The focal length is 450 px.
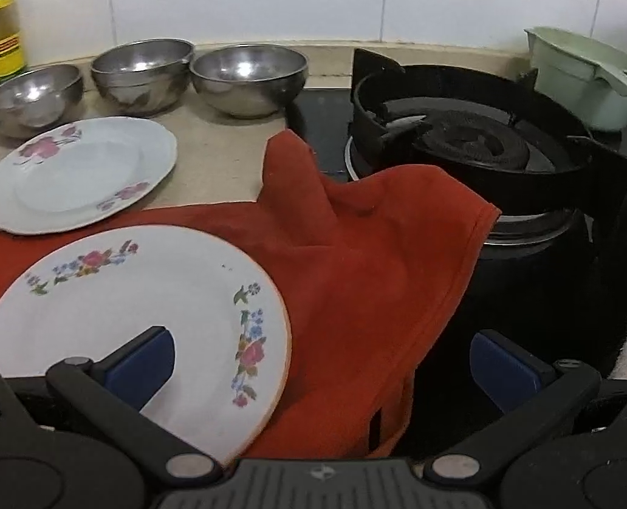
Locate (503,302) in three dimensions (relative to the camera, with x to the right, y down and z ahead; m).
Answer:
(0.114, 0.030, 0.254)

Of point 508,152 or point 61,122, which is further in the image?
point 61,122

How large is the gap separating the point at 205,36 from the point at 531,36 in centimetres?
39.2

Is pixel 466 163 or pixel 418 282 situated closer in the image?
pixel 418 282

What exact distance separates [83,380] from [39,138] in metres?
0.391

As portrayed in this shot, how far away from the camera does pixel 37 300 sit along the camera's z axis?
0.230 meters

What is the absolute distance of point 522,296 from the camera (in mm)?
259

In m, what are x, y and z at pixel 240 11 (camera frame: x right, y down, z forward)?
(-0.087, -0.285, 0.476)

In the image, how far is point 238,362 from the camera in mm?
212

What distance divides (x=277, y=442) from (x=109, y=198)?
225 millimetres

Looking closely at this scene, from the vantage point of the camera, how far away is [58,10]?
1.409 ft

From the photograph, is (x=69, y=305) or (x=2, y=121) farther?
(x=2, y=121)

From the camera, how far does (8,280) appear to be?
0.253 meters

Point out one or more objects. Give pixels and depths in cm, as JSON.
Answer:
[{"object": "green container", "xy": [585, 85], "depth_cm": 40.1}, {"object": "red cloth", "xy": [367, 243], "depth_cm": 24.8}, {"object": "black gas stove", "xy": [470, 146], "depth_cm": 34.5}]

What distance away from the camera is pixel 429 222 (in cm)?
23.1

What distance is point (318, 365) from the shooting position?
21.0 cm

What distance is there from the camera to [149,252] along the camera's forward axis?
0.265 meters

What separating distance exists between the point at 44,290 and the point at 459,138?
32.7 centimetres
